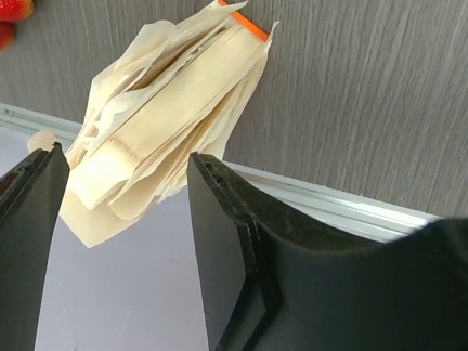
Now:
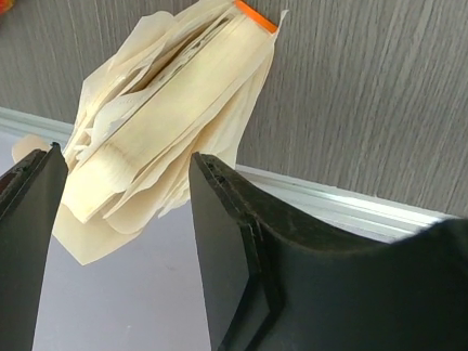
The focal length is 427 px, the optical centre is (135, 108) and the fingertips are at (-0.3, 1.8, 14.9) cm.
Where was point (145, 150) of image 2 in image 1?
[147, 143]
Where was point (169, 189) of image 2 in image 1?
[166, 177]
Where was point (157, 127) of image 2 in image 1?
[158, 123]
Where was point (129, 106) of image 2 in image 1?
[132, 103]
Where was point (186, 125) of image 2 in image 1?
[184, 121]
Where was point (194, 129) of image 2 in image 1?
[190, 125]
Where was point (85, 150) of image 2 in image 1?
[92, 141]
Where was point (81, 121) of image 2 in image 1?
[90, 115]
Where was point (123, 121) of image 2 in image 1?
[127, 117]
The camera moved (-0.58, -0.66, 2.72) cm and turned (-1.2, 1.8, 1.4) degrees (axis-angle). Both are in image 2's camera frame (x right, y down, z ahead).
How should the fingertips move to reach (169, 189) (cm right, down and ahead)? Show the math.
Same point in image 1: (166, 177)
Lens distortion: small
With the camera's turn undone = (166, 177) rotated by (1.2, -1.8, -1.4) degrees = (154, 167)
Disparity in y = 167 - 189 = -22 px
Pixels from centre = 167 - 108 = 59 px
Depth = (focal length * move down - pixels from centre * move ahead) / disparity = (427 * (-0.66) - 59 * 2.72) / (-22) = (-281.82 - 160.48) / (-22) = -442.3 / (-22) = 20.1 cm
Right of the camera = (x - centre x) * depth / focal length = (169 - 135) * 20.1 / 427 = 1.6 cm
Down from the camera = (y - centre y) * depth / focal length = (189 - 108) * 20.1 / 427 = 3.8 cm
From the fingertips = (right, down, depth) - fingertips = (1.6, 3.8, 20.1) - (-0.3, 1.8, 14.9) = (1.9, 2.0, 5.2) cm
Is that point where the fingertips would close? no
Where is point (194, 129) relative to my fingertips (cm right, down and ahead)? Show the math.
Same point in image 1: (190, 125)
Lens distortion: small
With the camera's turn undone = (190, 125) rotated by (1.2, -1.8, -1.4) degrees = (177, 115)
Disparity in x = 177 - 194 = -17 px
Pixels from centre = 177 - 135 = 42 px
Depth = (focal length * move right - pixels from centre * move ahead) / disparity = (427 * (-0.58) - 42 * 2.72) / (-17) = (-247.66 - 114.24) / (-17) = -361.9 / (-17) = 21.3 cm
Right of the camera = (x - centre x) * depth / focal length = (194 - 135) * 21.3 / 427 = 2.9 cm
Down from the camera = (y - centre y) * depth / focal length = (129 - 108) * 21.3 / 427 = 1.0 cm
From the fingertips = (right, down, depth) - fingertips = (2.9, 1.0, 21.3) - (-0.3, 1.8, 14.9) = (3.2, -0.8, 6.4) cm
Is that point where the fingertips would close? no
